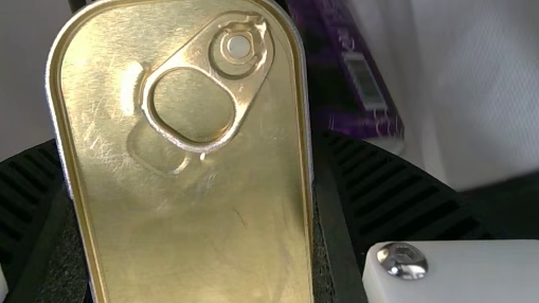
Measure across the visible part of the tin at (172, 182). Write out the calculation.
True size: about 5.2 cm
Edge pixels: (71, 191), (309, 170)
Size in pixels = sqrt((309 - 71)^2 + (191 - 170)^2) = 239 px
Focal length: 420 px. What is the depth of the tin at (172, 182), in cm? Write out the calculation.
Distance = focal length * true size / size in pixels = 420 * 5.2 / 239 = 9.1 cm
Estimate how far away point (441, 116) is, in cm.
24.2
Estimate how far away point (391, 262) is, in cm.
6.2
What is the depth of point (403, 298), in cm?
5.7
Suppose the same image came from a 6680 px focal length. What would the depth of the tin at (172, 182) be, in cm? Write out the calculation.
Distance = focal length * true size / size in pixels = 6680 * 5.2 / 239 = 145.3 cm
